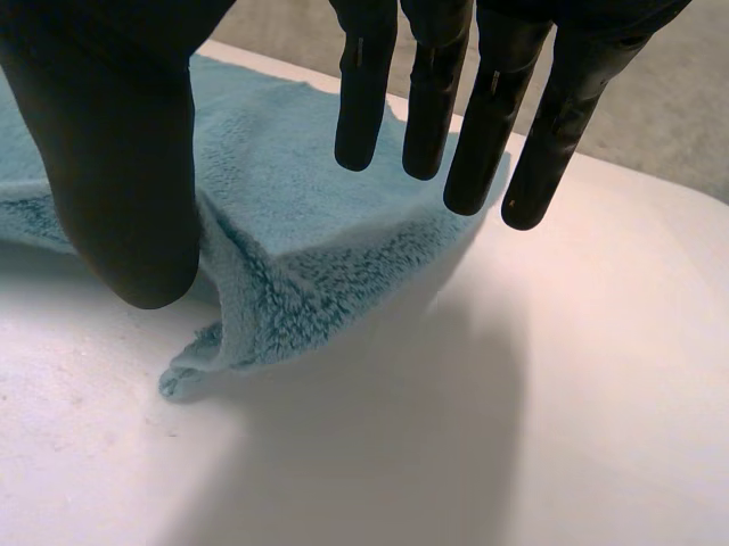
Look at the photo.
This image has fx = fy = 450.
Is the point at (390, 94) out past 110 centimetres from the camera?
no
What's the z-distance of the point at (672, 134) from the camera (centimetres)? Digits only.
56.1
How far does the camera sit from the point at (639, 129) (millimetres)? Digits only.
569
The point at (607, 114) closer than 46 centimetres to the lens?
no
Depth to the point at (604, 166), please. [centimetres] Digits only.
58.6
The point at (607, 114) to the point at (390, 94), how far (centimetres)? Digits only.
28.9
